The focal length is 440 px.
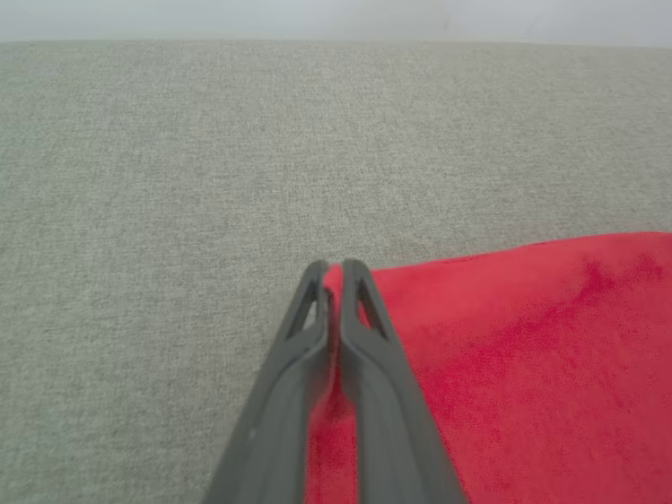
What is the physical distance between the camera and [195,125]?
0.209 meters

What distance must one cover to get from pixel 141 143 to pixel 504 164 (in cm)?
17.1

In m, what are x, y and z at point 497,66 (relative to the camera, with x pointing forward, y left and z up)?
(0.263, -0.099, 0.113)

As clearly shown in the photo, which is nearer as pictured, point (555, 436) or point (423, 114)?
point (555, 436)

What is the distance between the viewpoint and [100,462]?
128mm

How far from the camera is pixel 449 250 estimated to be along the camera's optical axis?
176mm

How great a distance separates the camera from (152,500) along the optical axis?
0.409 feet

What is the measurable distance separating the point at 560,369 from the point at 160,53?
0.263 m

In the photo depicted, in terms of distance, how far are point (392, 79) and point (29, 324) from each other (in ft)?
0.686

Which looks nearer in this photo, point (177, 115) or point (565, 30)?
point (177, 115)

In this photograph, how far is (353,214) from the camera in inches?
7.19

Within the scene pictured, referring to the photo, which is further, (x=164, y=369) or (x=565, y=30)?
(x=565, y=30)

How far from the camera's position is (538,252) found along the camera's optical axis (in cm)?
16.7

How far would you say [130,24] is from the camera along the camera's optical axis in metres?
0.393

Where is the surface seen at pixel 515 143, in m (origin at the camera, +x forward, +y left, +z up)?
(0.216, -0.089, 0.054)

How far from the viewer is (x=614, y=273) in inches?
6.70

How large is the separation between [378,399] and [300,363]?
0.014 m

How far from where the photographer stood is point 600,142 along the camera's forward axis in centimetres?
22.4

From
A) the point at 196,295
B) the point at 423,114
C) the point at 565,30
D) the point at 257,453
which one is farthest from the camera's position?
the point at 565,30

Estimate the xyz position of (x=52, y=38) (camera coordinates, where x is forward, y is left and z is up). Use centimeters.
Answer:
(39.1, 26.9, 20.3)

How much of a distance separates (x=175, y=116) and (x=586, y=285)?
0.647ft

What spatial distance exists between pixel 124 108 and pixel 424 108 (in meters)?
0.154

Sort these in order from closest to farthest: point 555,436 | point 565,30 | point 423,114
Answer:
point 555,436
point 423,114
point 565,30
